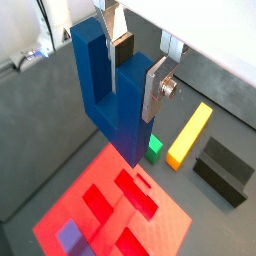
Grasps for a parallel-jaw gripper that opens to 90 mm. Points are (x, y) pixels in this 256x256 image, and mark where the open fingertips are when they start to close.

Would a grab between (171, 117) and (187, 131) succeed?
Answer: No

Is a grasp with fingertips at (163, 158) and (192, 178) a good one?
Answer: No

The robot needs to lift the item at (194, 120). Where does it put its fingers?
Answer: [[180, 129], [198, 144]]

